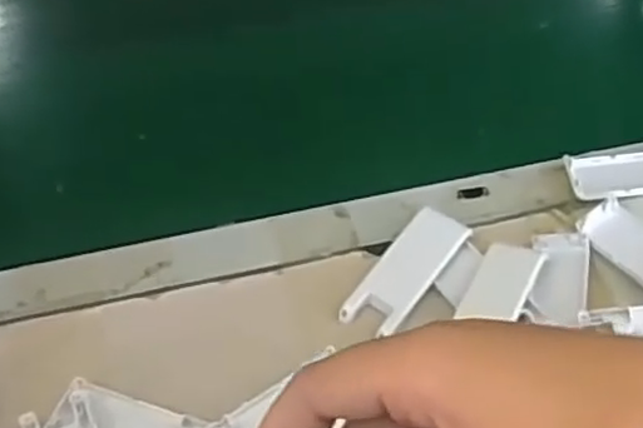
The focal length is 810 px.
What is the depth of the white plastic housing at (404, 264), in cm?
54.5
